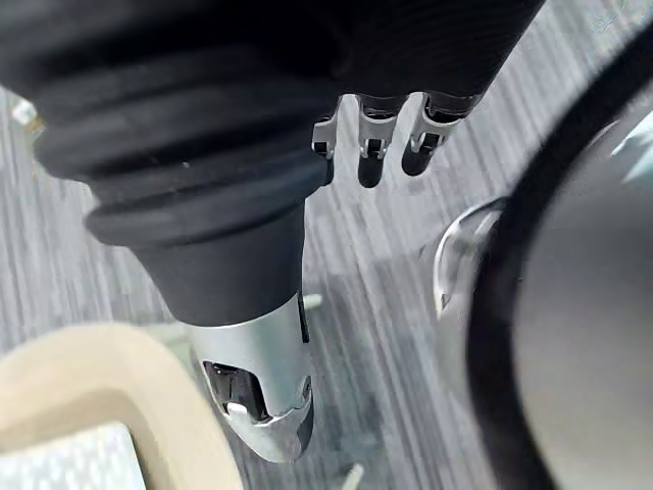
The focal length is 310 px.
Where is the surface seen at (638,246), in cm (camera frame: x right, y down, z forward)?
(18.7, -0.5, 17.9)

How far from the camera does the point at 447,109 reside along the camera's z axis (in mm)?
126

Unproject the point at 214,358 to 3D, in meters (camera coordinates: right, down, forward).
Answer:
(-0.021, 0.021, 0.063)

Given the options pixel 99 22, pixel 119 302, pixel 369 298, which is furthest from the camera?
pixel 119 302

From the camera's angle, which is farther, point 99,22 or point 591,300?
point 591,300

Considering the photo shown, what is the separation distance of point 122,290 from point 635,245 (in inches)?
38.50

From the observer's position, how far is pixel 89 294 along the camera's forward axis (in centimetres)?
87.9

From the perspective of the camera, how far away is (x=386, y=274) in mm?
628

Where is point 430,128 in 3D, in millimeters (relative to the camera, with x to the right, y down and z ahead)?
(55, -62, 152)

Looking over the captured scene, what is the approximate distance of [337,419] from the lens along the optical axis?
2.082 ft

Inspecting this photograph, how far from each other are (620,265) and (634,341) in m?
0.044

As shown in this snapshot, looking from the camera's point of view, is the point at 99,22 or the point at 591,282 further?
the point at 591,282

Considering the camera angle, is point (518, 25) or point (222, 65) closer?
point (222, 65)

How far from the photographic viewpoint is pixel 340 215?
672mm

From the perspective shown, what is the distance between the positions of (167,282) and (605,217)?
9.52 inches

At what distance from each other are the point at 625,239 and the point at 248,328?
23.2 centimetres

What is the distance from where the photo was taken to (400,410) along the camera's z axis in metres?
0.594

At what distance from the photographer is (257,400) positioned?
68 mm

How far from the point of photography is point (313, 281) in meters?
0.679

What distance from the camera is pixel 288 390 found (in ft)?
0.233

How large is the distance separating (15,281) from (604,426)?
4.572ft

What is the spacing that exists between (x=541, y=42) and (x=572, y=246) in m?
0.588

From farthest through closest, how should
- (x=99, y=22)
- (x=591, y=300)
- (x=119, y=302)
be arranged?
1. (x=119, y=302)
2. (x=591, y=300)
3. (x=99, y=22)
